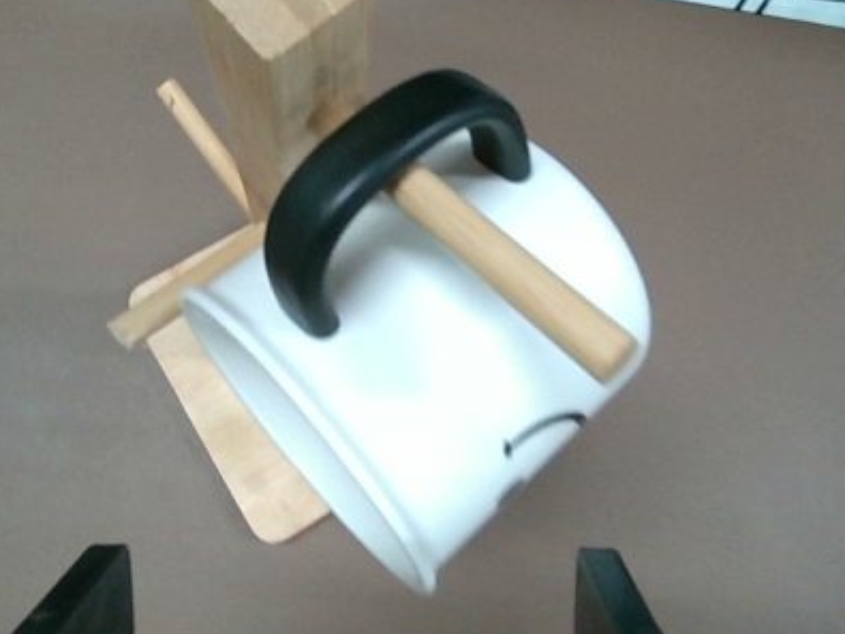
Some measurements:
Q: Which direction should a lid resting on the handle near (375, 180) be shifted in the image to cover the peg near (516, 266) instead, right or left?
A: Right.
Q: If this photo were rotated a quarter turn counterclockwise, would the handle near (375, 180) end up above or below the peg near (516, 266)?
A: Below.
